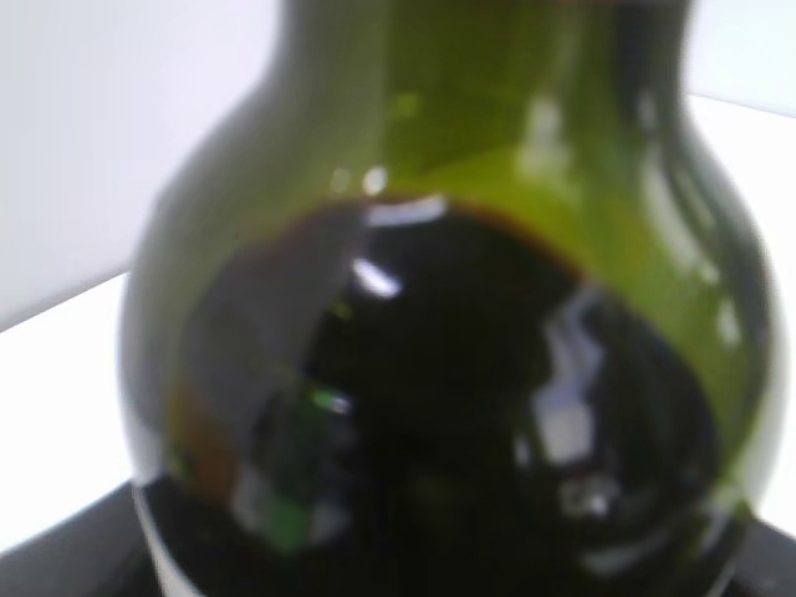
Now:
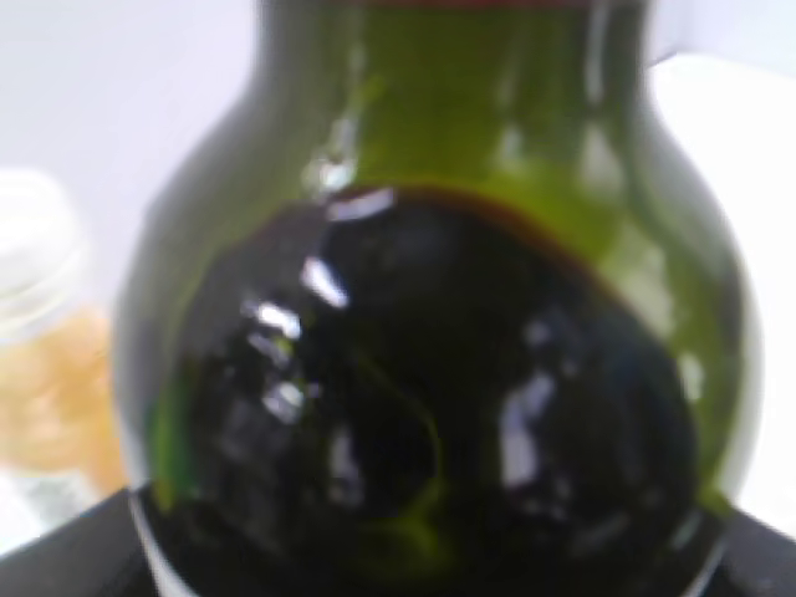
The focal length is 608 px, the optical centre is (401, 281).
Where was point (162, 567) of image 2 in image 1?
on the gripper
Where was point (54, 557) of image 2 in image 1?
on the gripper
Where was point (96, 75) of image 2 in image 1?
out of view
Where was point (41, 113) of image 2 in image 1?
out of view
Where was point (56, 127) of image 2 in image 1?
out of view
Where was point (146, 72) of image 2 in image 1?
out of view
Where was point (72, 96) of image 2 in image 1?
out of view
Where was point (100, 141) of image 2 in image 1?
out of view
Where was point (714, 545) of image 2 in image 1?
on the gripper
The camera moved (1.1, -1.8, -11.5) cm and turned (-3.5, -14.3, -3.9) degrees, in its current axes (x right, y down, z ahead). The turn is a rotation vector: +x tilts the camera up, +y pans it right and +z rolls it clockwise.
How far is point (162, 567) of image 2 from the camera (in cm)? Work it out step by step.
Match in image 1: it moves with the camera, so can't triangulate
Estimated depth ≈ 7.4 cm
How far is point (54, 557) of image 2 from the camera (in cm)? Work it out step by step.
Match in image 1: it moves with the camera, so can't triangulate
Estimated depth ≈ 6.9 cm
